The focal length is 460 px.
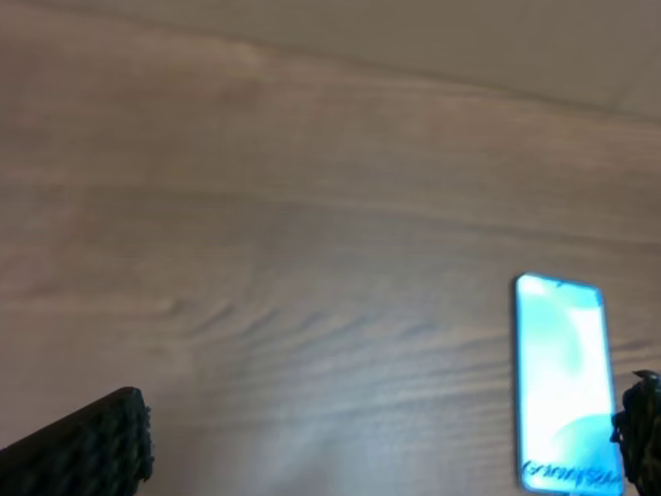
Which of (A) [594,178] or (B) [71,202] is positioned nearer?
(B) [71,202]

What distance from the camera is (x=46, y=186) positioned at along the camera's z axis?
1.151ft

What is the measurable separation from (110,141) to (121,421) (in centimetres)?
34.0

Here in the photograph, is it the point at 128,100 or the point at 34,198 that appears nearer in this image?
the point at 34,198

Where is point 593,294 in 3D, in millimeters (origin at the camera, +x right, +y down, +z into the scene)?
(216, 39, 360)

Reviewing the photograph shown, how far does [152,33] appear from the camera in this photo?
0.430 m

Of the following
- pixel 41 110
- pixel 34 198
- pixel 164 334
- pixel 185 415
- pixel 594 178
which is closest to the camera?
pixel 185 415

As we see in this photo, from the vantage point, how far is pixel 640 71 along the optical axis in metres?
0.430

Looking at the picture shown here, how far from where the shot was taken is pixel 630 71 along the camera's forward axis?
431mm

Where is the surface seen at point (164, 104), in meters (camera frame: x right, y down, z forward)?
(-0.137, -0.119, 0.397)

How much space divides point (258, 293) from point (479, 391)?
0.174 metres

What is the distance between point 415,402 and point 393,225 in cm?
14.0

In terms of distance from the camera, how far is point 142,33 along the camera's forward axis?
42.9cm

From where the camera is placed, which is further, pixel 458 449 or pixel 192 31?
pixel 192 31

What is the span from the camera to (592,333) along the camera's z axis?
34.5cm

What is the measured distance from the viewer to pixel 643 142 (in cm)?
46.1

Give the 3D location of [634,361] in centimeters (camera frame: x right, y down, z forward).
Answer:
(24.5, 9.2, 34.9)

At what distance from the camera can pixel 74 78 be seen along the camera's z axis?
39.6cm

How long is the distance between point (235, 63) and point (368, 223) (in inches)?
7.75

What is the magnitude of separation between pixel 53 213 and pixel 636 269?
18.60 inches

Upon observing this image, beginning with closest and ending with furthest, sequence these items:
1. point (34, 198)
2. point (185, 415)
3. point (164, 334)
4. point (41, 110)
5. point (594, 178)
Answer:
point (185, 415), point (164, 334), point (34, 198), point (41, 110), point (594, 178)

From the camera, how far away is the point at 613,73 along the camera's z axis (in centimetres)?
43.4

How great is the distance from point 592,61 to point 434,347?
1.067 feet
